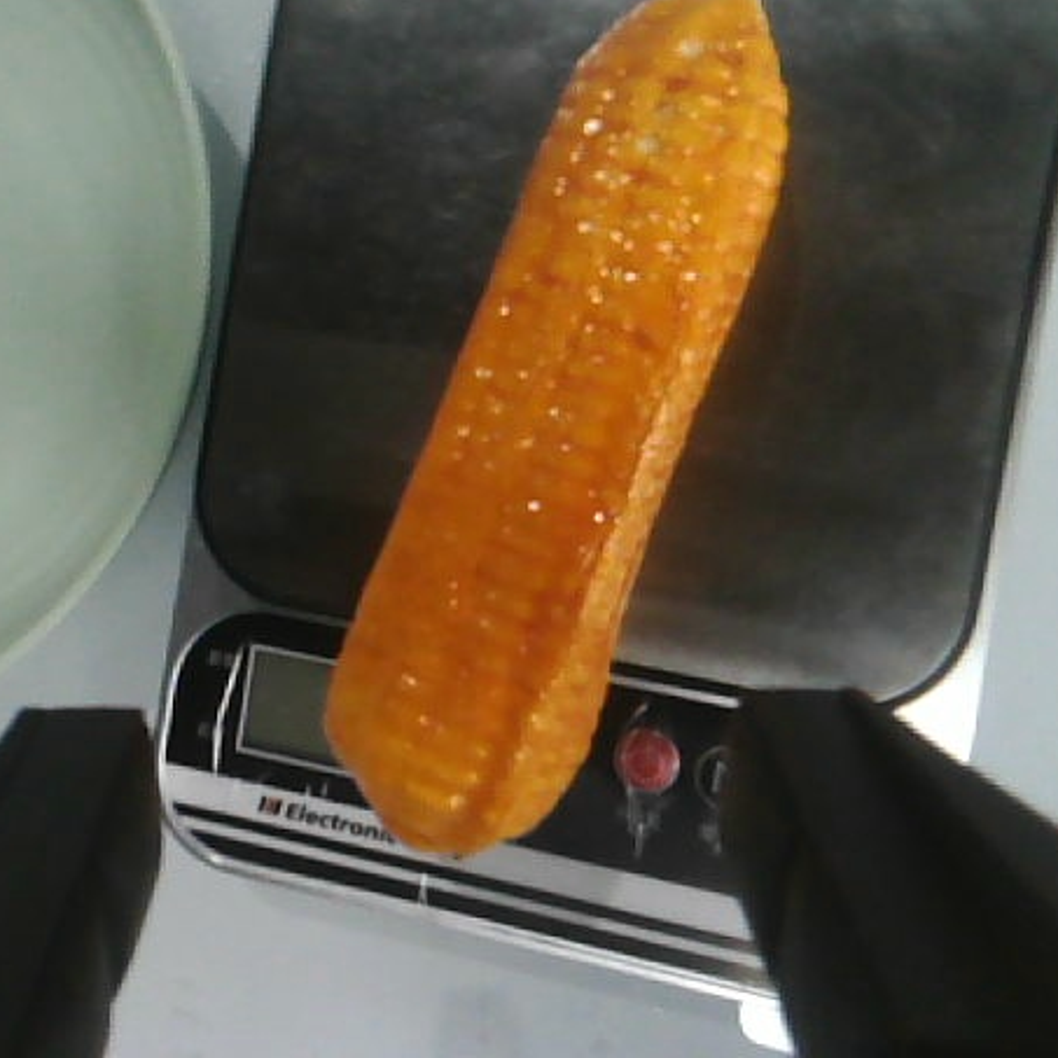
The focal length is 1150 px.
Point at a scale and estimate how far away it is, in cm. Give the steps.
Position in the image: (823, 538)
Opposite edges: (217, 354), (1000, 483)
Span in pixels = √((1000 − 217)² + (483 − 354)²) = 794 px
True span ≈ 13.6 cm
Distance = focal length × true span / span in pixels = 1150 × 13.6 / 794 = 19.7 cm
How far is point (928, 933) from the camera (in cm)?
8.4
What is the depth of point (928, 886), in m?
0.089
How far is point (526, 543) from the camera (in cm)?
16.3
